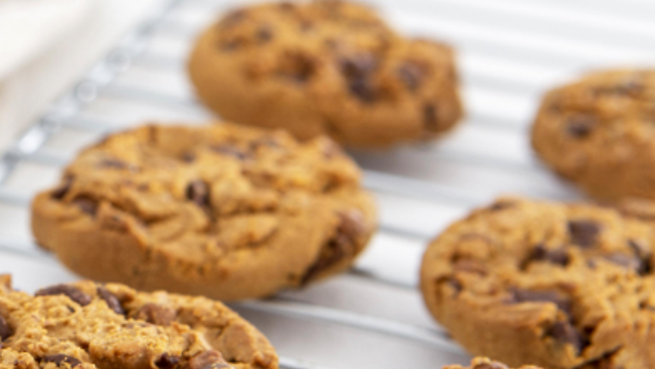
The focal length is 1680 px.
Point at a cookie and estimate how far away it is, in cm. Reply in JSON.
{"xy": [205, 211], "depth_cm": 29.5}
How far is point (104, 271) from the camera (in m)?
0.286
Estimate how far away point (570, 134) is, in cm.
33.3
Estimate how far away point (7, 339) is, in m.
0.253
